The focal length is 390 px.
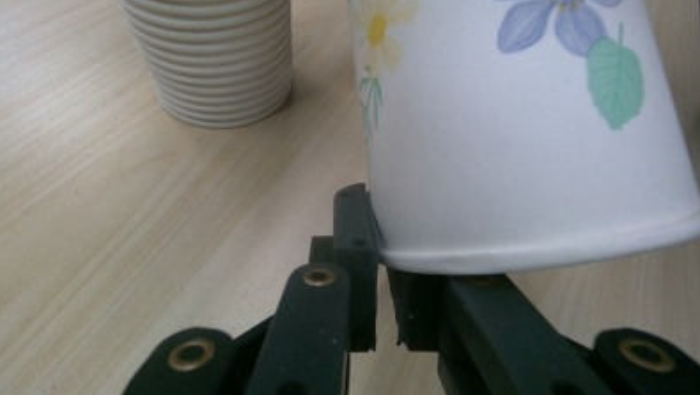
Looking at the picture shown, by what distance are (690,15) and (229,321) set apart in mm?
403

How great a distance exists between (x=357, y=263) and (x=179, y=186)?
4.82 inches

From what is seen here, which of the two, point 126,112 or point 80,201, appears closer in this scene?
point 80,201

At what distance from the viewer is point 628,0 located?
67 mm

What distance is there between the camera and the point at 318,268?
0.07 m

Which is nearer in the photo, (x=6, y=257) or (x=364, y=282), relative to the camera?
(x=364, y=282)

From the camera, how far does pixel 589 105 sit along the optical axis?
65 millimetres

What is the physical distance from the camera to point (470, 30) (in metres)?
0.07

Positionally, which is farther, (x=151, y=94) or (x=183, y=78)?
(x=151, y=94)

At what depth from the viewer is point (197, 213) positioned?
0.532 feet

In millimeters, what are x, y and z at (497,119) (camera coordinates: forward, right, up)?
(67, 26, 14)

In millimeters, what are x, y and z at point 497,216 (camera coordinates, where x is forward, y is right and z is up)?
(68, 26, -3)

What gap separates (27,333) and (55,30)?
0.603ft

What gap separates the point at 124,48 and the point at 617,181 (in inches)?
9.72

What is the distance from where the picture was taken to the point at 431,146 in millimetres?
74

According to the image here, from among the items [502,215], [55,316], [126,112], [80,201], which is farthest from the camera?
[126,112]

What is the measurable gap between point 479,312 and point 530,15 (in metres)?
0.05

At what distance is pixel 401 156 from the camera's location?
0.08 meters

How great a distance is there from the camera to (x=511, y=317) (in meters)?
0.06

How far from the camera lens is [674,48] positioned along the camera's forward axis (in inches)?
10.91

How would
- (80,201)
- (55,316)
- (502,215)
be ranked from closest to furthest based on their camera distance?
(502,215) → (55,316) → (80,201)

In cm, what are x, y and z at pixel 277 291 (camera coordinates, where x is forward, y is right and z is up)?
(14.7, -2.8, -3.6)

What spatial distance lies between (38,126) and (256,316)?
0.14 metres
